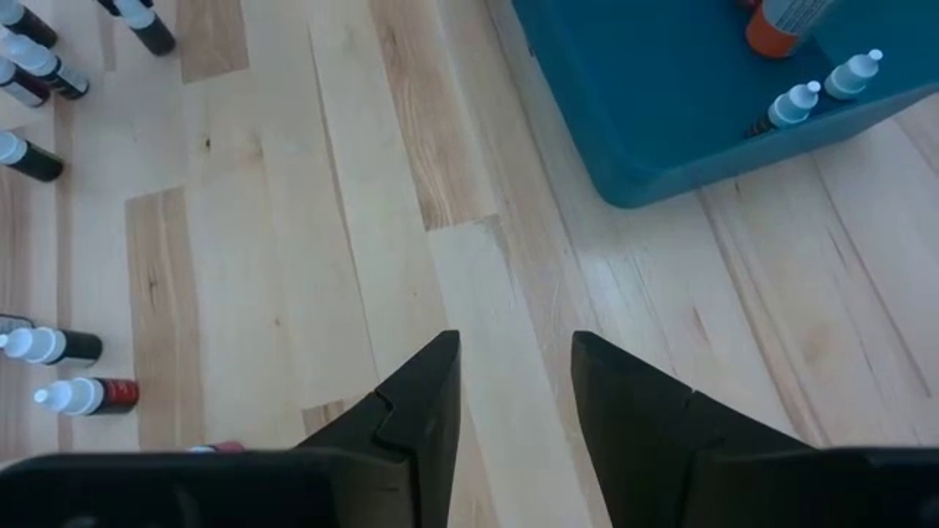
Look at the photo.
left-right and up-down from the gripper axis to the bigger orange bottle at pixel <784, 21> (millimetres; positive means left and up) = [-168, 92]
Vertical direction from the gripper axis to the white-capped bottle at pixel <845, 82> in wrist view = up
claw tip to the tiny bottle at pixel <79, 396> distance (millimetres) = 234
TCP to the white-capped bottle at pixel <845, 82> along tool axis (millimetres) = 171
